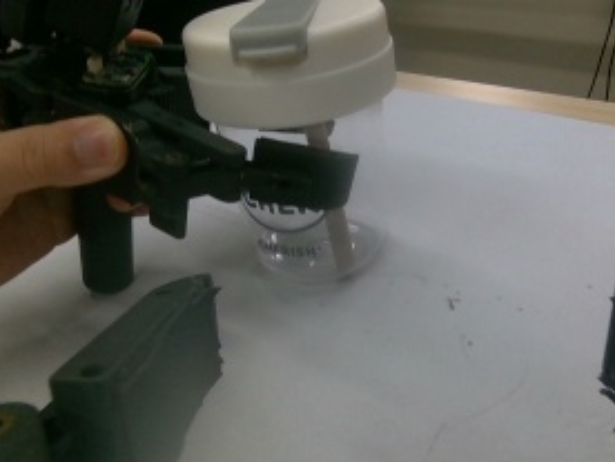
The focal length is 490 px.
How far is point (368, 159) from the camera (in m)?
0.204
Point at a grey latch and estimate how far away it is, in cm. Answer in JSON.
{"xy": [270, 32], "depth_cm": 15.4}
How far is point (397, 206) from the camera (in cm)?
28.4
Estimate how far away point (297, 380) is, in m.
0.191
